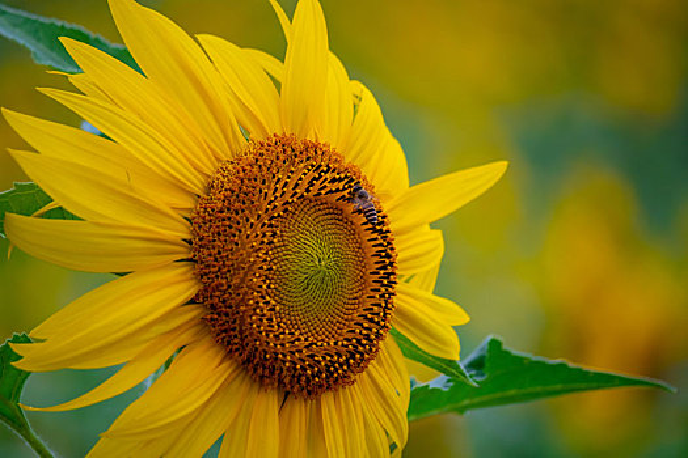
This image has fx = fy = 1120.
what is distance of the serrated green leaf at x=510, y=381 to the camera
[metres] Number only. 0.393
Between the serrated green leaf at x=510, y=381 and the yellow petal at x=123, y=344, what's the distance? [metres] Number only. 0.148
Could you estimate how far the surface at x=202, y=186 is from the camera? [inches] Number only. 13.2
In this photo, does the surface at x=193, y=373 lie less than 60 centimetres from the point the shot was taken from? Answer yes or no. Yes
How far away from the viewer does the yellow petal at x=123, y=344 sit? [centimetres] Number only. 30.8
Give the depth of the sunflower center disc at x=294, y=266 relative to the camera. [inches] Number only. 13.1
